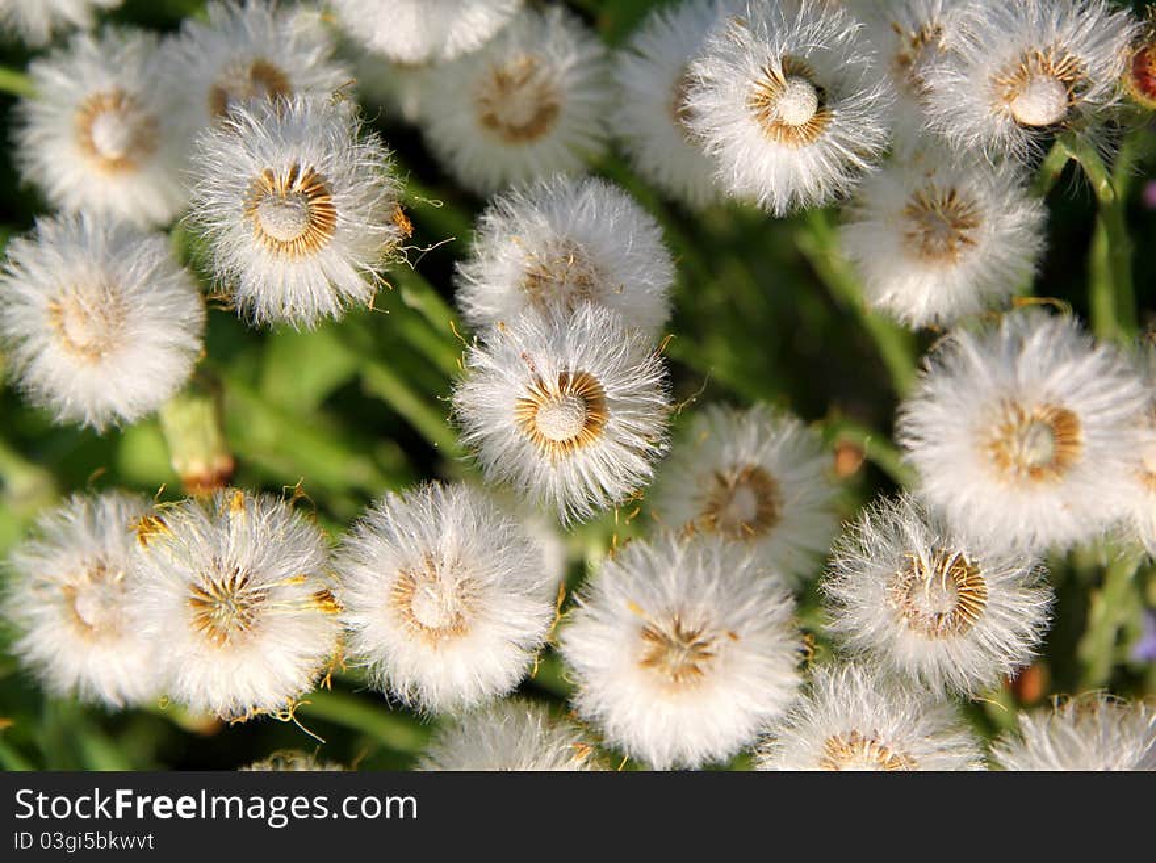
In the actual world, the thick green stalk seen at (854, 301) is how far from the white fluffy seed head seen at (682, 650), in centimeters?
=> The distance is about 8.5 centimeters.
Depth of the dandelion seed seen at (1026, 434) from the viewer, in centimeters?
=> 23.5 centimeters, roughly.
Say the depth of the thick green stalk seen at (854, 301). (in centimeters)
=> I'd estimate 29.5 centimeters.
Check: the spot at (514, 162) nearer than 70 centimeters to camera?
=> Yes
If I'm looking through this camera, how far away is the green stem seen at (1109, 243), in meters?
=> Somewhere near 0.264 meters.
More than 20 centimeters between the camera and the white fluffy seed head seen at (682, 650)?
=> Yes
